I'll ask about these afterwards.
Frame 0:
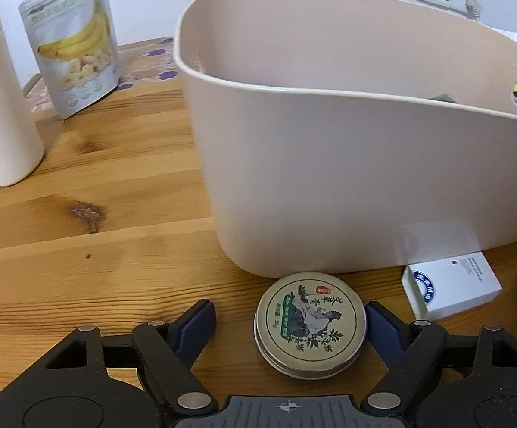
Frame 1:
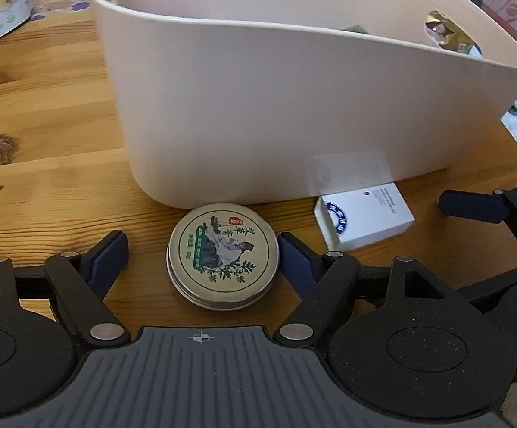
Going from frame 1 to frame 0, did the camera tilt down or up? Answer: Up.
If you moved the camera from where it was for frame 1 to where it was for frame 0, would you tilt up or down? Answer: Up.
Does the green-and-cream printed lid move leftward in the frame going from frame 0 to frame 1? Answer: Yes.
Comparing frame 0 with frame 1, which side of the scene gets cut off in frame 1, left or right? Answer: Left.
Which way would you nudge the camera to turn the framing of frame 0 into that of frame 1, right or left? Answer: Right.
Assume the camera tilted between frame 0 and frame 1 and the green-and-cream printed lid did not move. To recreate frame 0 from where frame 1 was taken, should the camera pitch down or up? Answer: Up.
